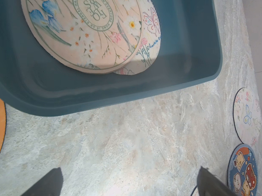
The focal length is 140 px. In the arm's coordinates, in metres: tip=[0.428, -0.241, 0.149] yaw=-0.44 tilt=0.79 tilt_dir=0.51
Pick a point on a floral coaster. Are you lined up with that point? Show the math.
Floral coaster: at (86, 16)
Where the gripper would land, going straight down: (86, 139)
Gap right in the picture ~ -0.012 m
Gap up in the picture ~ 0.164 m
Picture right, in the arm's axes = (cos(yaw), sin(yaw)) = (cos(-0.44), sin(-0.44)) = (0.905, -0.426)
Picture up, in the arm's axes = (-sin(yaw), cos(yaw)) = (0.426, 0.905)
Move = gap right * picture right + gap up * picture up = -0.012 * (0.905, -0.426) + 0.164 * (0.426, 0.905) = (0.059, 0.154) m
New position = tip + move = (0.428, -0.241) + (0.059, 0.154) = (0.487, -0.087) m
Distance to move = sqrt(0.059**2 + 0.154**2) = 0.165 m
Lined up (within 0.02 m)? 0.165 >= 0.02, so no
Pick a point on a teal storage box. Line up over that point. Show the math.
Teal storage box: at (215, 24)
Where the gripper would land, going straight down: (86, 139)
Gap right in the picture ~ 0.213 m
Gap up in the picture ~ 0.190 m
Picture right, in the arm's axes = (cos(yaw), sin(yaw)) = (cos(-0.44), sin(-0.44)) = (0.905, -0.426)
Picture up, in the arm's axes = (-sin(yaw), cos(yaw)) = (0.426, 0.905)
Move = gap right * picture right + gap up * picture up = 0.213 * (0.905, -0.426) + 0.190 * (0.426, 0.905) = (0.274, 0.081) m
New position = tip + move = (0.428, -0.241) + (0.274, 0.081) = (0.702, -0.160) m
Distance to move = sqrt(0.274**2 + 0.081**2) = 0.286 m
Lined up before the move (within 0.02 m)? 0.286 >= 0.02, so no
